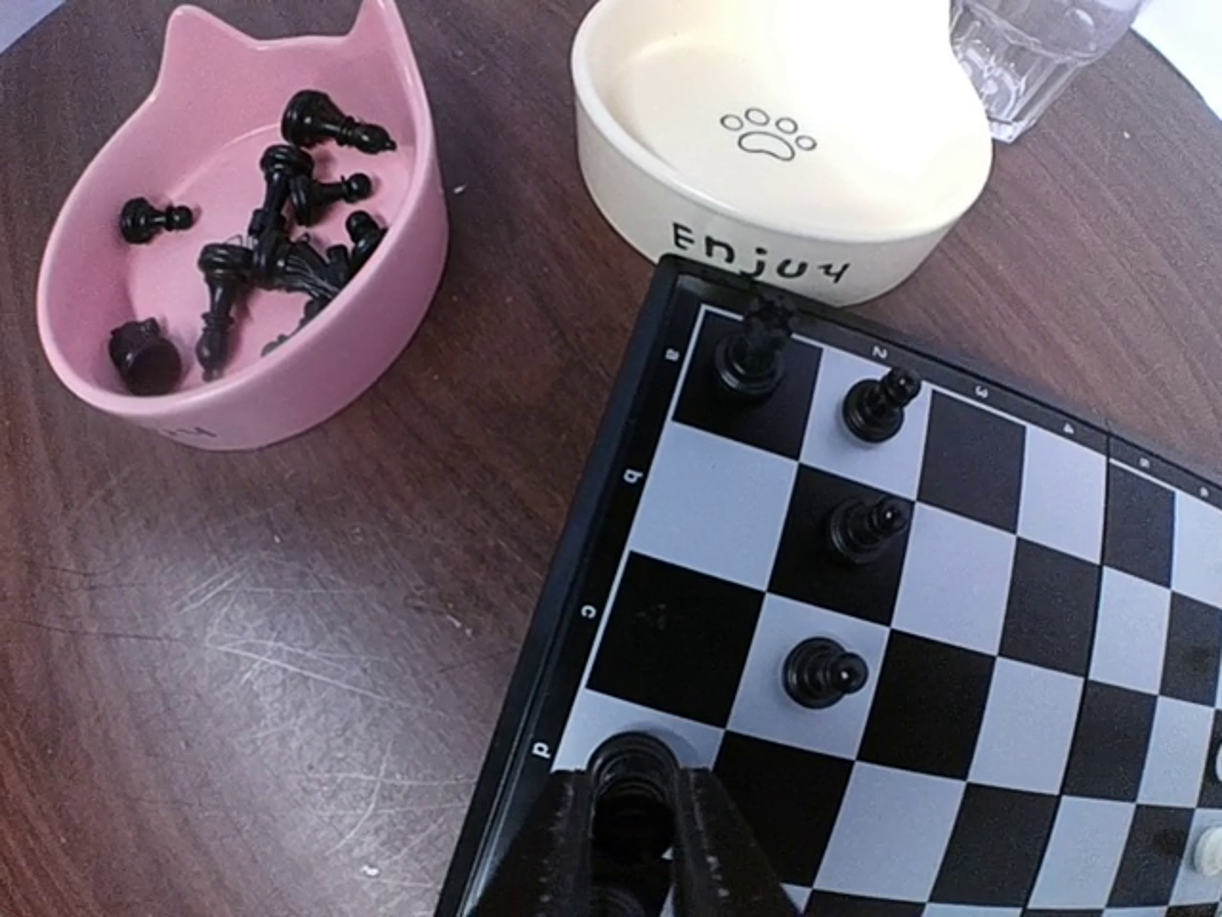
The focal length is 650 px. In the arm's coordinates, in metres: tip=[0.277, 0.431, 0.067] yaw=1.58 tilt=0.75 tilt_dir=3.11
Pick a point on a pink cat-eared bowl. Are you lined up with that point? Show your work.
Pink cat-eared bowl: at (188, 148)
Where the gripper would land if lowered vertically: (626, 780)
Gap right in the image ≈ -0.146 m
Gap up in the image ≈ 0.176 m
Image right, in the arm's axes = (cos(yaw), sin(yaw)) = (cos(1.58), sin(1.58)) = (-0.009, 1.000)
Image up, in the arm's axes = (-sin(yaw), cos(yaw)) = (-1.000, -0.009)
Move = gap right × image right + gap up × image up = -0.146 × (-0.009, 1.000) + 0.176 × (-1.000, -0.009) = (-0.175, -0.148) m
New position = tip + move = (0.277, 0.431) + (-0.175, -0.148) = (0.102, 0.283) m
Distance to move = √((-0.175)² + (-0.148)²) = 0.229 m
Lined up (within 0.02 m)? 0.229 ≥ 0.02, so no
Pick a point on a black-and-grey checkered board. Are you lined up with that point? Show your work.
Black-and-grey checkered board: at (1016, 765)
Where the gripper would land if lowered vertically: (626, 780)
Gap right in the image ≈ 0.097 m
Gap up in the image ≈ -0.011 m (as if seen from straight overhead; perspective puts the point's pixel above the landing spot)
Image right, in the arm's axes = (cos(yaw), sin(yaw)) = (cos(1.58), sin(1.58)) = (-0.009, 1.000)
Image up, in the arm's axes = (-sin(yaw), cos(yaw)) = (-1.000, -0.009)
Move = gap right × image right + gap up × image up = 0.097 × (-0.009, 1.000) + (-0.011) × (-1.000, -0.009) = (0.010, 0.097) m
New position = tip + move = (0.277, 0.431) + (0.010, 0.097) = (0.287, 0.528) m
Distance to move = √(0.010² + 0.097²) = 0.098 m
Lined up (within 0.02 m)? 0.098 ≥ 0.02, so no
